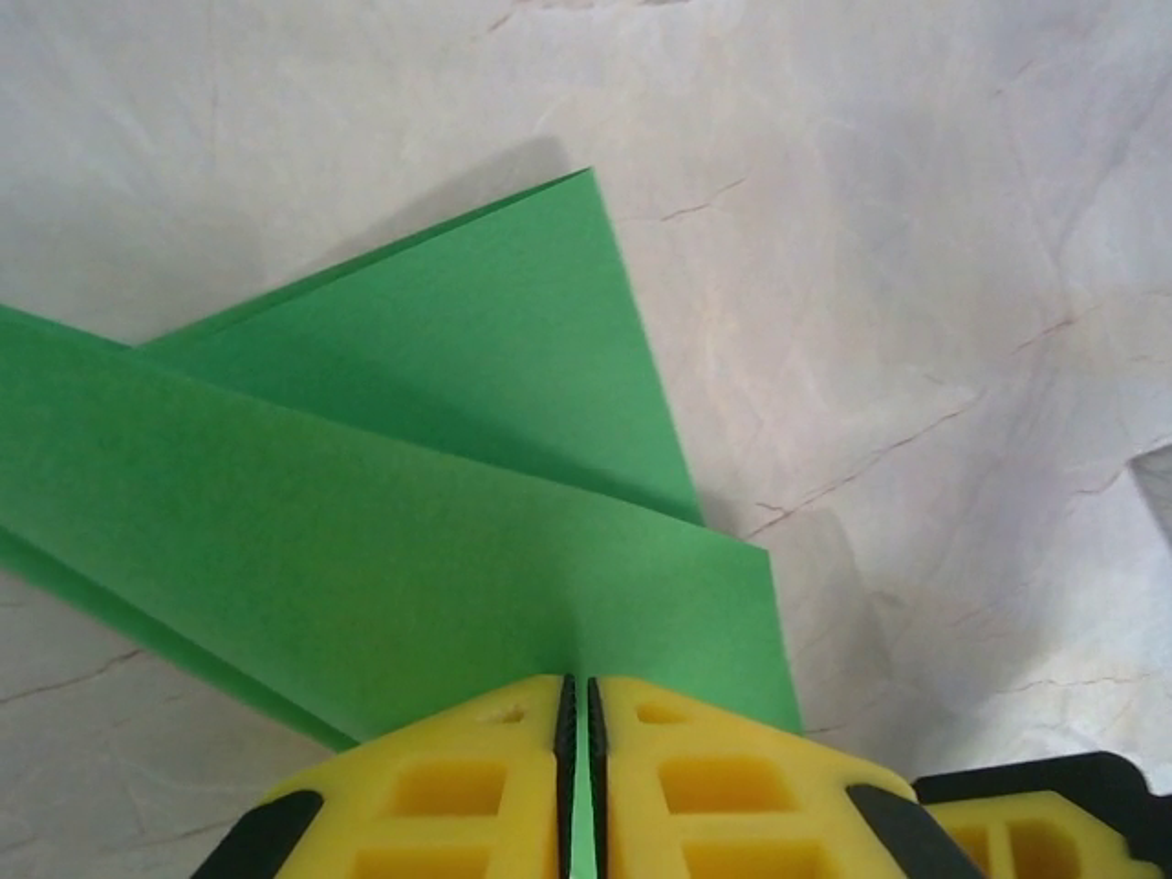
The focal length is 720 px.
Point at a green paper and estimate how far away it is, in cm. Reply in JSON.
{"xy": [385, 493], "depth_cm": 7.7}
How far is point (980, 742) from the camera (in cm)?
17.4
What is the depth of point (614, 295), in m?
0.097
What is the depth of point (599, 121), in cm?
9.3
